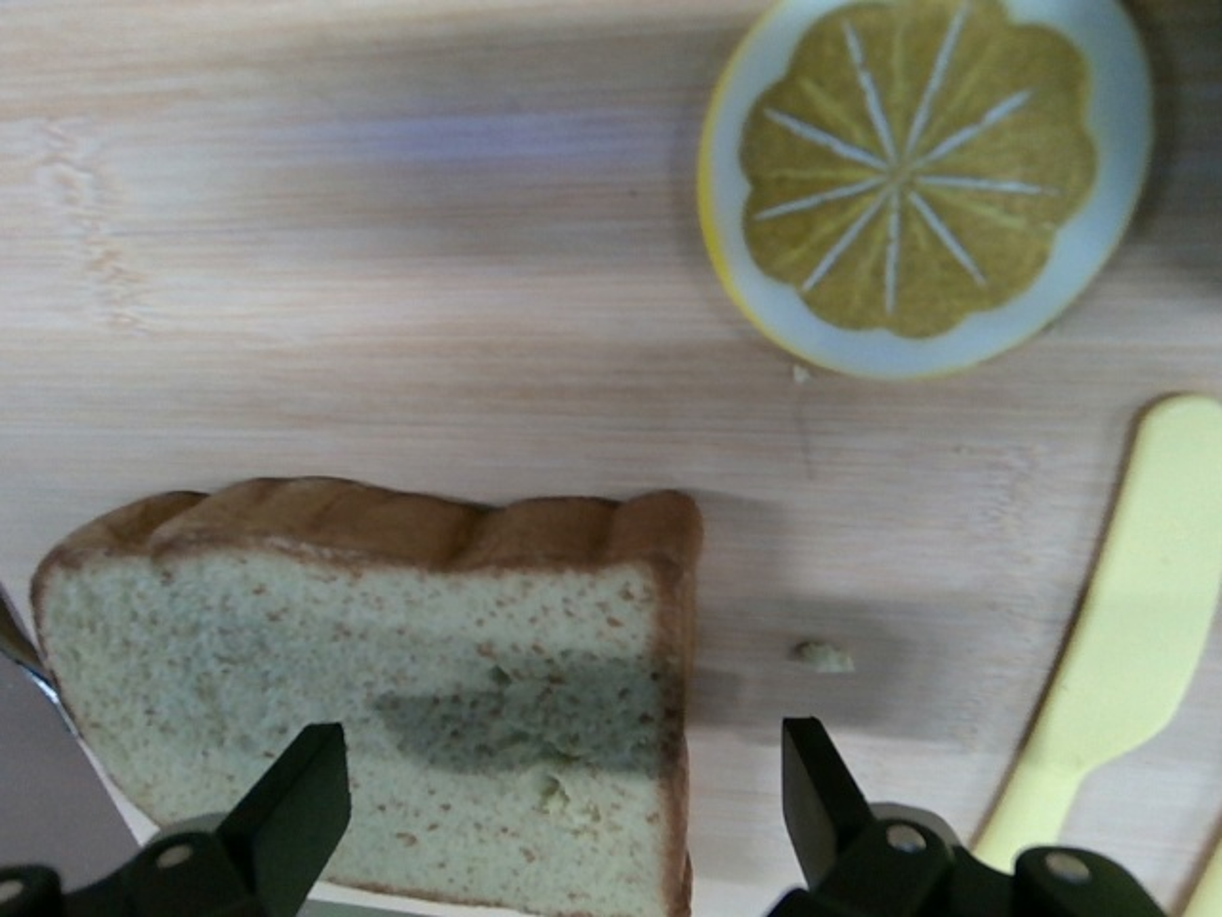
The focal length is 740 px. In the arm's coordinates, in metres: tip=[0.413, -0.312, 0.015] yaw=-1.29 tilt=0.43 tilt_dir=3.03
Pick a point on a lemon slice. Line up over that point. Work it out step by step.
Lemon slice: pixel (927, 180)
Spot straight below the gripper: (566, 730)
Offset right in the picture ≈ 0.054 m
Offset up in the picture ≈ 0.116 m
Picture right, in the arm's axes = (cos(yaw), sin(yaw)) = (cos(-1.29), sin(-1.29)) = (0.277, -0.961)
Picture up, in the arm's axes = (-sin(yaw), cos(yaw)) = (0.961, 0.277)
Move = offset right × picture right + offset up × picture up = 0.054 × (0.277, -0.961) + 0.116 × (0.961, 0.277) = (0.126, -0.020) m
New position = tip + move = (0.413, -0.312) + (0.126, -0.020) = (0.539, -0.332) m
Distance to move = √(0.126² + (-0.020)²) = 0.128 m
Lined up to begin with (within 0.02 m)? 0.128 ≥ 0.02, so no
